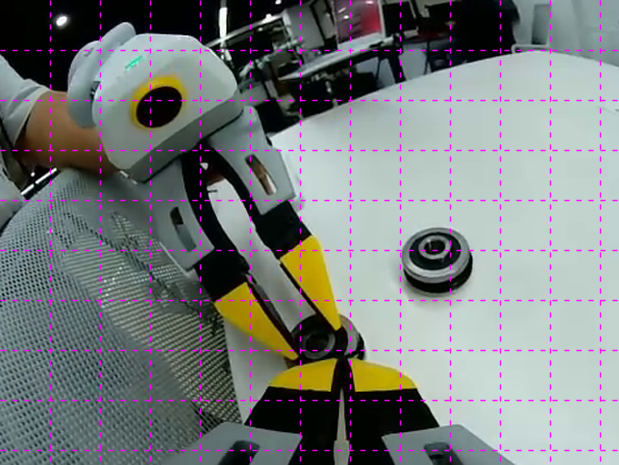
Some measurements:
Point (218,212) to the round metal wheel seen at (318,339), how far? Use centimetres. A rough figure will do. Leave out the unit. 27
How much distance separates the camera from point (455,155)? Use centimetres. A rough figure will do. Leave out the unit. 25
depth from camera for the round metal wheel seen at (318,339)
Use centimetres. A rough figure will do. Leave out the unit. 14
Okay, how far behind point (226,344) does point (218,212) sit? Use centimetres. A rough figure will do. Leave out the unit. 17
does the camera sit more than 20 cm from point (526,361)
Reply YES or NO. NO
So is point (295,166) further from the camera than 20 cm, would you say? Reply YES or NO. YES
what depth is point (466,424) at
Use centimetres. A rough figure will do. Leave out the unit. 9
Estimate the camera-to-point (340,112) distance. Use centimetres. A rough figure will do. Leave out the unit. 50
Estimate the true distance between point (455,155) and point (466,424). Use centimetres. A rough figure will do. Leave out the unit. 24
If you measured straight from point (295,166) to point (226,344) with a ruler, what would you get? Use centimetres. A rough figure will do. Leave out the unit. 25
